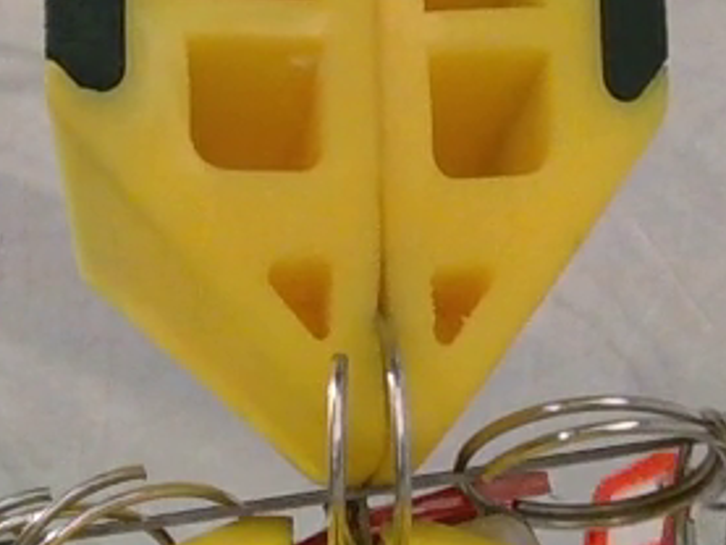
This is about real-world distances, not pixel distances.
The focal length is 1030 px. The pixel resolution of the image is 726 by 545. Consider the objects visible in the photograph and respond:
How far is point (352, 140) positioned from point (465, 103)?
0.012 metres

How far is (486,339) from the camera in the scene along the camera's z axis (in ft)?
0.272

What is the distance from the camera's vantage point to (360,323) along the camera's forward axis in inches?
3.17

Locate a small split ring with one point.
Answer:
(339, 457)

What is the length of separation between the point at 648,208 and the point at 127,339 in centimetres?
23.7

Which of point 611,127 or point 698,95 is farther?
point 698,95

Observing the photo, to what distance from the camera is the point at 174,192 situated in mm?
77

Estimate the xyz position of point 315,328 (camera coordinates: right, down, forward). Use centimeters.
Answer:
(-0.4, 0.4, 8.3)

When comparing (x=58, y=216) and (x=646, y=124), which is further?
(x=58, y=216)

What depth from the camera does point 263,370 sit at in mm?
82

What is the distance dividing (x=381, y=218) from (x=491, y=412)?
1.034ft

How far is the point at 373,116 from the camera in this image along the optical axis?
0.081 meters

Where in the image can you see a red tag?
[627,543]

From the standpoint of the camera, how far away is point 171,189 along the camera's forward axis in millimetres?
77

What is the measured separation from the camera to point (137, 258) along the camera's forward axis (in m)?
0.083

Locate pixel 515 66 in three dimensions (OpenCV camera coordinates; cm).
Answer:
(1.2, -1.7, 8.4)

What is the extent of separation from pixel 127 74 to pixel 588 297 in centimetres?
37.1

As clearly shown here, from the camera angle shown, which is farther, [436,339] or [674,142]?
[674,142]

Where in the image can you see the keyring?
(399, 457)

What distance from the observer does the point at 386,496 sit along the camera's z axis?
0.092 metres
